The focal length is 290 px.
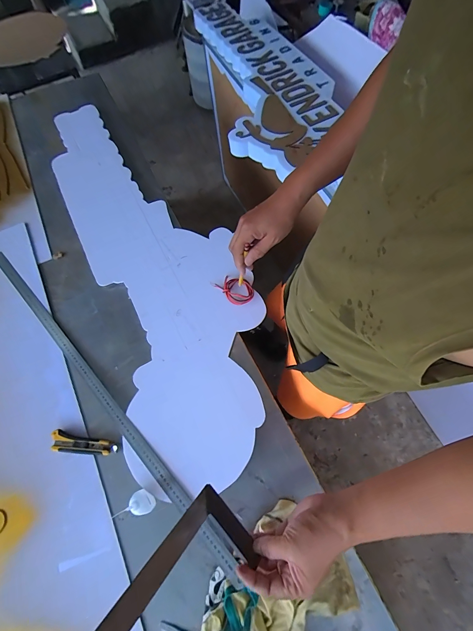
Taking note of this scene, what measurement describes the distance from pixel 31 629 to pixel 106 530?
179mm

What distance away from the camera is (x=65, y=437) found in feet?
2.08

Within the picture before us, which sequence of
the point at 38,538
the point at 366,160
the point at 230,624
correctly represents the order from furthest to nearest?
the point at 38,538
the point at 230,624
the point at 366,160

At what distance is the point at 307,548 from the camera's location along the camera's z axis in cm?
34.0

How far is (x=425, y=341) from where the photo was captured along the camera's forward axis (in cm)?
23.9

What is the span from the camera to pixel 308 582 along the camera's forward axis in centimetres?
33.6

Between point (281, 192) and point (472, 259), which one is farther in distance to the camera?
point (281, 192)

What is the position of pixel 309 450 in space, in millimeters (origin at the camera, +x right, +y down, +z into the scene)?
(320, 588, 1282)

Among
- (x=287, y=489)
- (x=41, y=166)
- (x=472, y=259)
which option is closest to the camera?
(x=472, y=259)

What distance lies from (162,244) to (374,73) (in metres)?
0.61

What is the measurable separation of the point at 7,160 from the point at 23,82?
0.94 metres

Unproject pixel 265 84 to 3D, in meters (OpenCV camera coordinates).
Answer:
(0.104, -0.828, 1.053)

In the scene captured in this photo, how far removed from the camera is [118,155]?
3.201ft

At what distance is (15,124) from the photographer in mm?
1109

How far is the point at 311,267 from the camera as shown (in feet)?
1.39

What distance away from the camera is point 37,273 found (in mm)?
821

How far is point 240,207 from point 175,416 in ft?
4.53

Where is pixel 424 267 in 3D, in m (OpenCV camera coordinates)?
(0.140, -0.036, 0.218)

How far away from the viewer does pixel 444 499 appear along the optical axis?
0.31 meters

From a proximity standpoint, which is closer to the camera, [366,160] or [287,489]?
[366,160]

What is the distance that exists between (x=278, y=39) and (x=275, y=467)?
5.435 feet

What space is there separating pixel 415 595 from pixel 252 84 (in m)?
1.93
